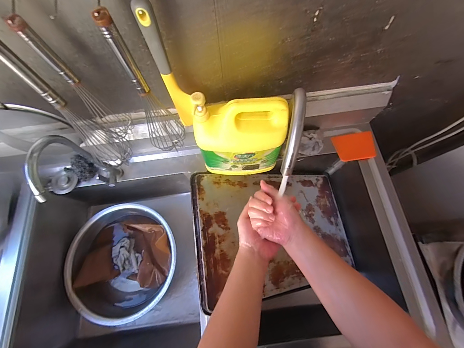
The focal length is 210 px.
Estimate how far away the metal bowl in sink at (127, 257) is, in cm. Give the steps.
Edges: (119, 204), (119, 325)
True size ~ 45.0 cm
Apparent size = 325 - 204 = 121 px
Distance = focal length * true size / apparent size = 210 * 45.0 / 121 = 78.1 cm
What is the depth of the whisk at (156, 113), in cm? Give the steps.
Edges: (92, 11), (181, 146)
True size ~ 36.2 cm
Apparent size = sqrt((181 - 92)**2 + (146 - 11)**2) = 162 px
Distance = focal length * true size / apparent size = 210 * 36.2 / 162 = 46.9 cm
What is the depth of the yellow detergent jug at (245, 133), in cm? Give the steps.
Edges: (193, 130), (288, 130)
True size ~ 24.1 cm
Apparent size = 288 - 193 = 95 px
Distance = focal length * true size / apparent size = 210 * 24.1 / 95 = 53.3 cm
